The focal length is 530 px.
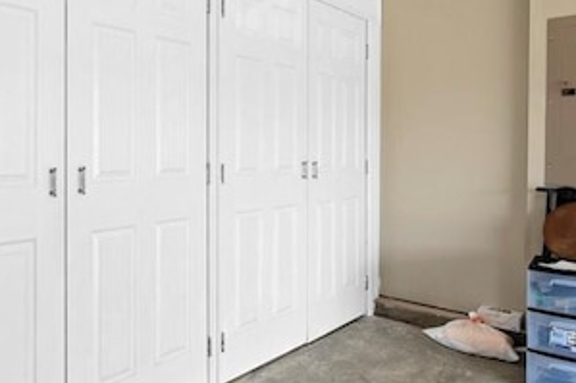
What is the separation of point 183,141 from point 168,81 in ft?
0.97

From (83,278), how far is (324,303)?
6.55ft

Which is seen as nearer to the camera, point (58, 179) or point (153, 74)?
point (58, 179)

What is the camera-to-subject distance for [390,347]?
3628 mm

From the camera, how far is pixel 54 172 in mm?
1922

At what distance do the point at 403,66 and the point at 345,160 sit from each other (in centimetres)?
94

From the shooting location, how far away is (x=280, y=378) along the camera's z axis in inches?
119

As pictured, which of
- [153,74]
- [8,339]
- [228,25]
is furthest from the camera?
[228,25]

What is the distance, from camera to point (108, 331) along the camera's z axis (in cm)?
218

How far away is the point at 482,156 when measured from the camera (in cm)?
396

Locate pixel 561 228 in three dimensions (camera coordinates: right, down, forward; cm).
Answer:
(156, 21, 342)

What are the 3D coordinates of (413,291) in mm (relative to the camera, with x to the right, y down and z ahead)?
(905, 752, 4250)

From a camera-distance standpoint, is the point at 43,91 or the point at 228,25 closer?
the point at 43,91

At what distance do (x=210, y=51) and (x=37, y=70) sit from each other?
100 centimetres

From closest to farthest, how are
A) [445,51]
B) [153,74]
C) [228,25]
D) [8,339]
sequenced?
[8,339]
[153,74]
[228,25]
[445,51]

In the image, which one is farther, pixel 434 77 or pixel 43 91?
pixel 434 77

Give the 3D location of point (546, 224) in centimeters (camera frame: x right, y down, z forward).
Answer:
(150, 19, 348)

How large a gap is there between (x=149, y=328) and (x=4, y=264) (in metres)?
0.80

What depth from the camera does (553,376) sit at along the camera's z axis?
305 centimetres

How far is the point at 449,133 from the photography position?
13.4 feet

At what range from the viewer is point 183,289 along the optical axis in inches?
101

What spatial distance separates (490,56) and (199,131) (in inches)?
91.3

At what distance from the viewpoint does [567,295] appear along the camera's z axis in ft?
10.1
